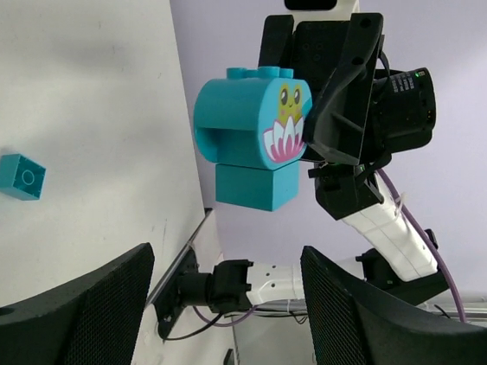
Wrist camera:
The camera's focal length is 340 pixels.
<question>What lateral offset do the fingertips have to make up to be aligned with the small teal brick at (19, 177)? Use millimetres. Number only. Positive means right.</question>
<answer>-185</answer>
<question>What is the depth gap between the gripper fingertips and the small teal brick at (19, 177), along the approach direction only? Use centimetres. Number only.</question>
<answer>12.2</answer>
